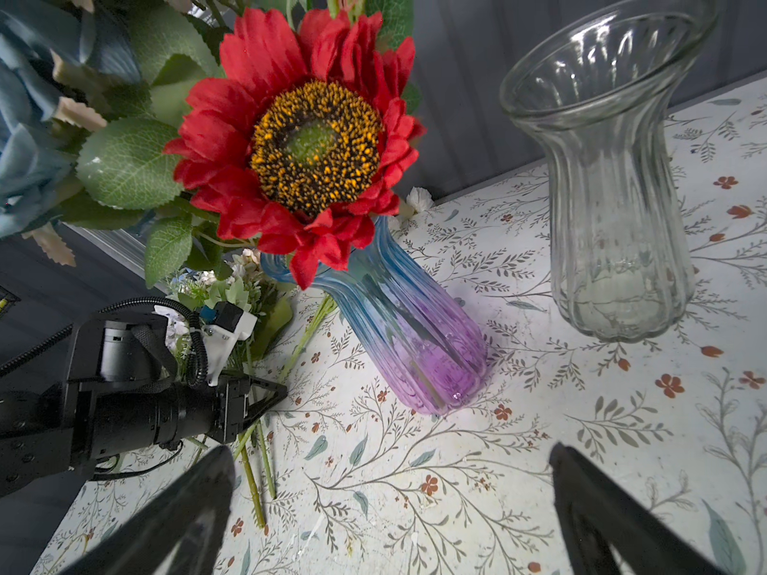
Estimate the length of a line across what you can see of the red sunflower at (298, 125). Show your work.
True size ≈ 7.8 cm
Endpoints: (221, 78), (395, 184)
Apparent size = √((395 - 221)² + (184 - 78)²) = 204 px
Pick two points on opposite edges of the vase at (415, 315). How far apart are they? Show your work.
True size ≈ 8.3 cm
Endpoints: (368, 353), (446, 292)
Apparent size = √((446 - 368)² + (353 - 292)²) = 99 px
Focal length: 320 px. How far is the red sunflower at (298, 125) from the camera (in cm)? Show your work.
Depth = focal length × true size / apparent size = 320 × 7.8 / 204 = 12.2 cm
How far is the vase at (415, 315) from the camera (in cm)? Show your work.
Depth = focal length × true size / apparent size = 320 × 8.3 / 99 = 26.8 cm
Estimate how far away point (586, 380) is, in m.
0.278
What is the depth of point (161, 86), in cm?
15.9
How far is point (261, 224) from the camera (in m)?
0.111
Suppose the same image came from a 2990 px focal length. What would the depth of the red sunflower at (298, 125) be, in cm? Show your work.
Depth = focal length × true size / apparent size = 2990 × 7.8 / 204 = 114.3 cm
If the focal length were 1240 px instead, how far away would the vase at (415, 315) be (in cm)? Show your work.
Depth = focal length × true size / apparent size = 1240 × 8.3 / 99 = 104.0 cm
